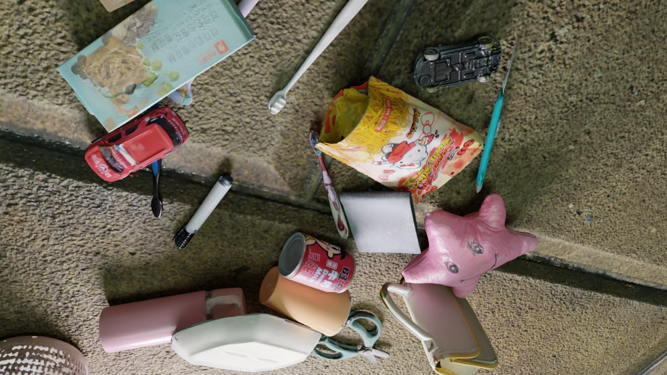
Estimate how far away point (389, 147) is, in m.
0.555
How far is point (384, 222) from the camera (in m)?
0.657
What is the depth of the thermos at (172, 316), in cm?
68.6
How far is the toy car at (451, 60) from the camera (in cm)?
54.6
